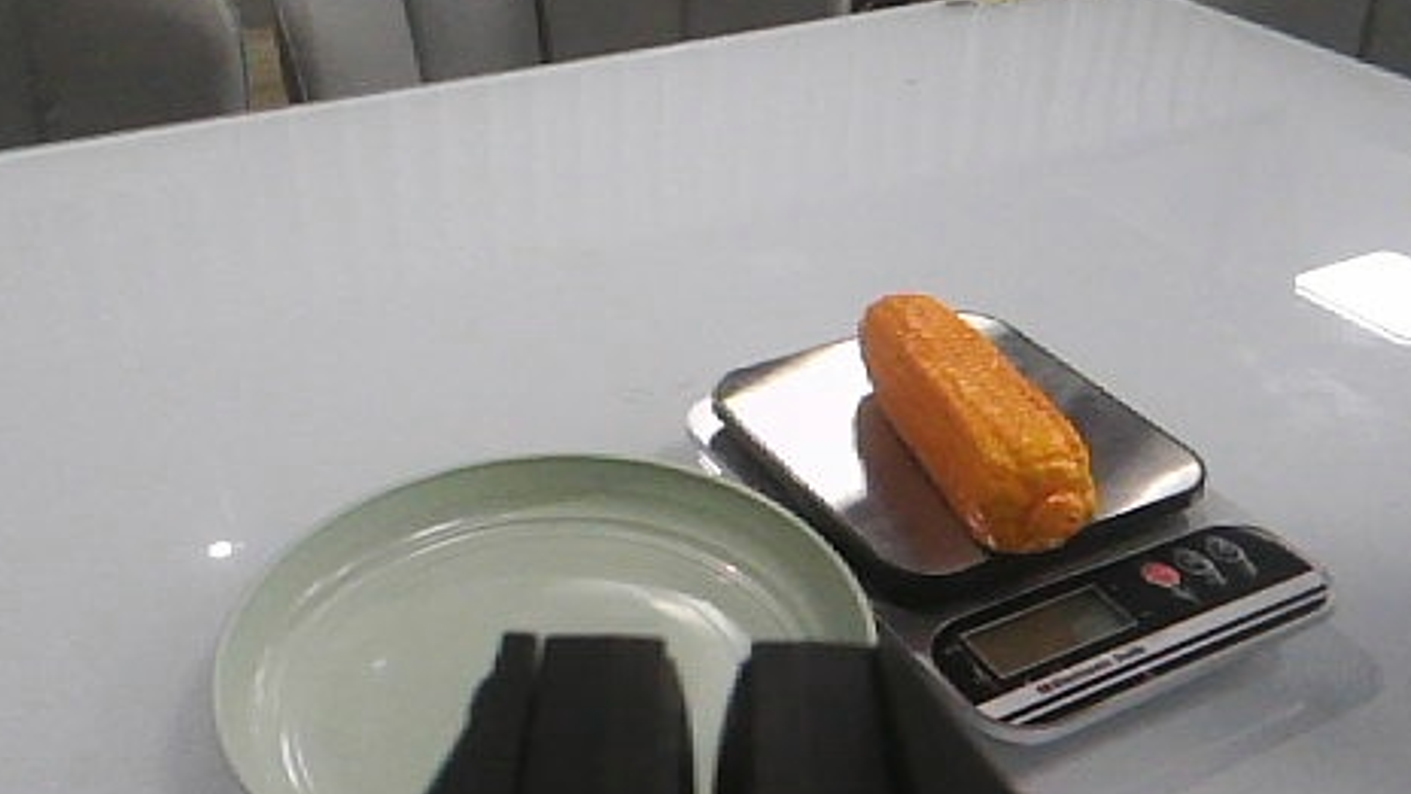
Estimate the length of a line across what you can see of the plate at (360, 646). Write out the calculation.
True size ≈ 19.7 cm
Opposite edges: (216, 704), (856, 585)
Size in the image = √((856 - 216)² + (704 - 585)²) = 651 px
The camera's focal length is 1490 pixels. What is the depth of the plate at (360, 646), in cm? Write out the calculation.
Depth = focal length · true size / size in the image = 1490 · 19.7 / 651 = 45.1 cm
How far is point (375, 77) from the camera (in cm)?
116.3
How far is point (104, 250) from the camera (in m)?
0.74
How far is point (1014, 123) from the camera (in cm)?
90.7
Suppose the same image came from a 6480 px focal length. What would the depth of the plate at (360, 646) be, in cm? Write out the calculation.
Depth = focal length · true size / size in the image = 6480 · 19.7 / 651 = 196.1 cm
